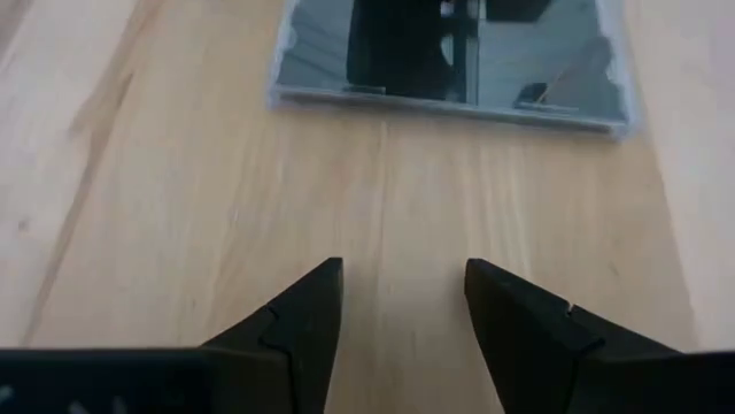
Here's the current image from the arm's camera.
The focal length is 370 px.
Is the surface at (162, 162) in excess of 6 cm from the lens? yes
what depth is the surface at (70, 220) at Somewhere near 11.5 cm.
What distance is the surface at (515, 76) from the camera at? Its depth is about 13.6 cm.
